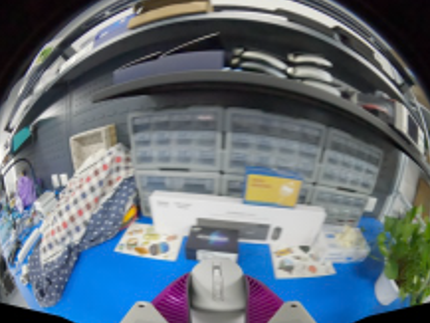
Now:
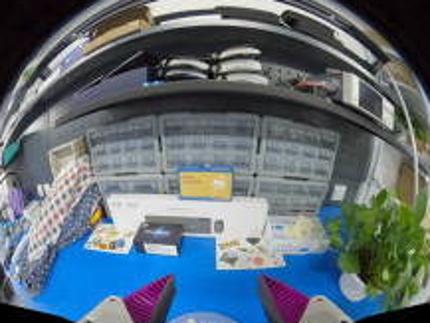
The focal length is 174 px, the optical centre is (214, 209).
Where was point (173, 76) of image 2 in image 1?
[249, 68]
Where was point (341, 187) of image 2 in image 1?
[373, 199]
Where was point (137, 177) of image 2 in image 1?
[189, 174]
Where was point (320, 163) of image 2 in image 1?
[366, 177]
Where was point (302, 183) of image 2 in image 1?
[350, 194]
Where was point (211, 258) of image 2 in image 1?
[268, 266]
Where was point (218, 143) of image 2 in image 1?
[286, 148]
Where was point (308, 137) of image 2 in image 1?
[359, 152]
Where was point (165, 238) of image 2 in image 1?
[223, 245]
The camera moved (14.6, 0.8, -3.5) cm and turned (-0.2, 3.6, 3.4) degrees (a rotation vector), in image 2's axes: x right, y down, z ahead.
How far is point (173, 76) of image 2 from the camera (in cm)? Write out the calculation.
Same point in image 1: (249, 68)
Lens distortion: too large to triangulate
Depth by eye ≈ 32.9 cm
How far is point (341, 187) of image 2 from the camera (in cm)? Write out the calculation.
Same point in image 1: (373, 199)
Lens distortion: too large to triangulate
Depth by eye ≈ 68.2 cm
